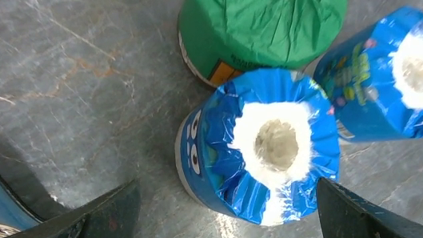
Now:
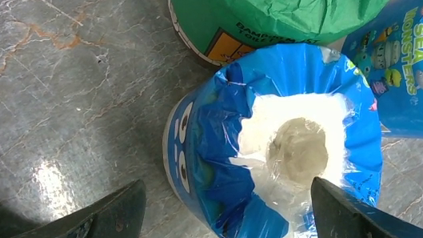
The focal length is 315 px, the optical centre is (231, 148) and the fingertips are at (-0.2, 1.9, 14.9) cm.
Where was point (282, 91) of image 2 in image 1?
[263, 100]
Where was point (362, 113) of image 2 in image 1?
[321, 116]
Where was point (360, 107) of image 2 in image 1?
[319, 111]
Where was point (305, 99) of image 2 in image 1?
[280, 106]
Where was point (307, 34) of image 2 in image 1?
[278, 62]
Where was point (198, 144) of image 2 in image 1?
[206, 135]
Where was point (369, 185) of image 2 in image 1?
[329, 168]
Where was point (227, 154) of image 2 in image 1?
[226, 141]
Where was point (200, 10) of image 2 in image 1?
[205, 47]
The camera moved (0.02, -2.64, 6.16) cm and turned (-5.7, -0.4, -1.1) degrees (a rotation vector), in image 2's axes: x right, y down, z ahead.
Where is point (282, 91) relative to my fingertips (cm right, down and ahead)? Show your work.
In image 1: (263, 100)
Lens distortion: small
Corrected for the turn = (263, 100) rotated by (5.7, 0.4, 1.1) degrees = (267, 68)
Shift in y = 68 − 91 = -23 px
Pixels from centre = 68 − 148 = -80 px
Depth = (focal length × move down − pixels from centre × move ahead) ÷ shift = (315 × (-2.64) − (-80) × 6.16) ÷ (-23) = (-831.6 − (-492.8)) ÷ (-23) = -338.8 ÷ (-23) = 14.7 cm
Right of the camera = (x − centre x) × depth ÷ focal length = (282 − 231) × 14.7 ÷ 315 = 2.4 cm
Down from the camera = (y − centre y) × depth ÷ focal length = (91 − 148) × 14.7 ÷ 315 = -2.7 cm
From the fingertips = (right, down, depth) − fingertips = (2.4, -2.7, 14.7) − (-0.2, 1.9, 14.9) = (2.6, -4.6, -0.2) cm
Is that point where the fingertips would close? no
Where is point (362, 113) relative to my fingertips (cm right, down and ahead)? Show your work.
In image 1: (321, 116)
Lens distortion: small
Corrected for the turn = (321, 116) rotated by (5.7, 0.4, 1.1) degrees = (326, 86)
Shift in x = 326 − 362 = -36 px
Pixels from centre = 326 − 231 = 95 px
Depth = (focal length × move right − pixels from centre × move ahead) ÷ shift = (315 × 0.02 − 95 × 6.16) ÷ (-36) = (6.3 − 585.2) ÷ (-36) = -578.9 ÷ (-36) = 16.1 cm
Right of the camera = (x − centre x) × depth ÷ focal length = (362 − 231) × 16.1 ÷ 315 = 6.7 cm
Down from the camera = (y − centre y) × depth ÷ focal length = (113 − 148) × 16.1 ÷ 315 = -1.8 cm
From the fingertips = (right, down, depth) − fingertips = (6.7, -1.8, 16.1) − (-0.2, 1.9, 14.9) = (6.9, -3.7, 1.2) cm
Is that point where the fingertips would close? no
